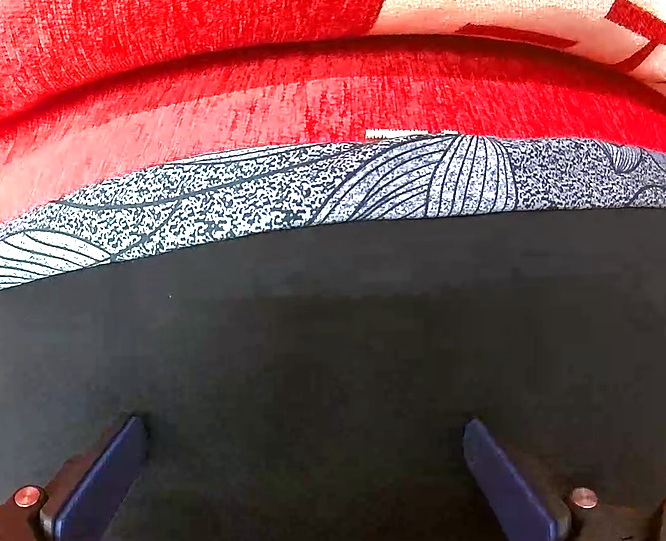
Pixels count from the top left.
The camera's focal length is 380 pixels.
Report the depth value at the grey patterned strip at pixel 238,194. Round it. 5 inches
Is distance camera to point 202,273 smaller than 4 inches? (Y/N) N
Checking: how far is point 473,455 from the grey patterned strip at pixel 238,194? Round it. 5 inches
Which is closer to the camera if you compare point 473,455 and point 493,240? point 473,455
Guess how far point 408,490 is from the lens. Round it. 4 inches
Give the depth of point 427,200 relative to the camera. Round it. 5 inches
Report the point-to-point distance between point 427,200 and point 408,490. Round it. 4 inches
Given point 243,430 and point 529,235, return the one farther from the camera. point 529,235
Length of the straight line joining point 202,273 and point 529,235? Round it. 5 inches
